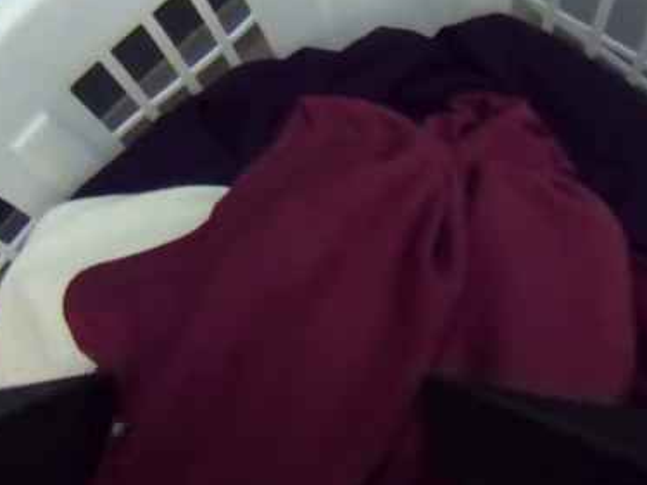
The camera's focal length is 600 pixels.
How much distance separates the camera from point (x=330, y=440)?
around 118 mm
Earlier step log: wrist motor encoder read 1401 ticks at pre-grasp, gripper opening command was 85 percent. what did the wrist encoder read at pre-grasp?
The wrist motor encoder read 1401 ticks at pre-grasp.
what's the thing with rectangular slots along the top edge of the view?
white plastic laundry basket
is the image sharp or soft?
soft, somewhat blurry
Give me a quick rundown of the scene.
A white slotted plastic basket holds a pile of fabric items. A maroon cloth lies on top in the middle, with very dark fabric behind it and a white piece on the left. Dark gripper fingers show at the bottom corners.
